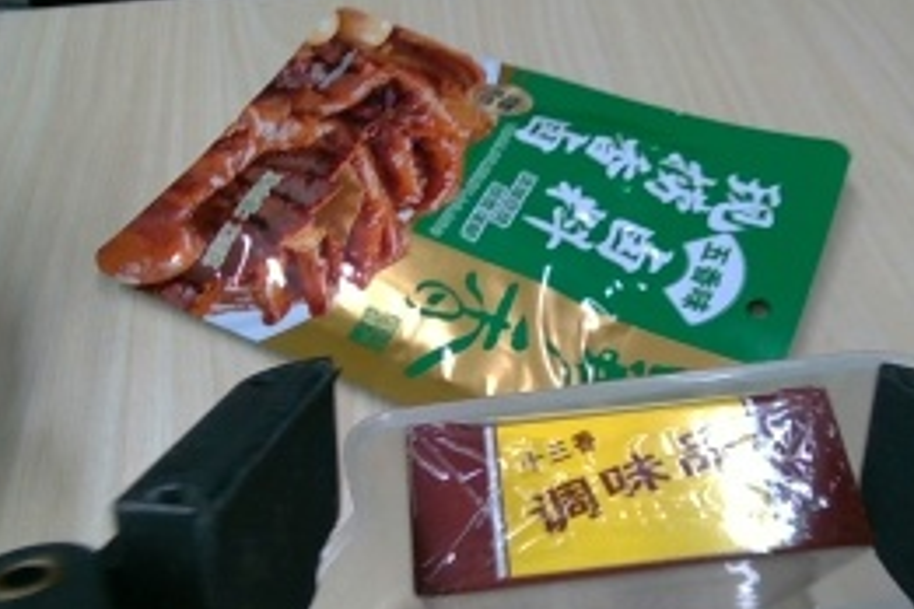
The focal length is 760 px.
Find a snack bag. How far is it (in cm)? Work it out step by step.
Pixel: (457, 222)
Edge pixels: (201, 157), (795, 321)
Span in pixels = sqrt((795 - 201)^2 + (321 - 157)^2) = 616 px
Real span: about 22.5 cm
Distance from the camera = focal length * real span / span in pixels = 760 * 22.5 / 616 = 27.8 cm
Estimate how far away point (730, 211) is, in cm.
27.5
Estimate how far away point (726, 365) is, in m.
0.24
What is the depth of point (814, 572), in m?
0.09
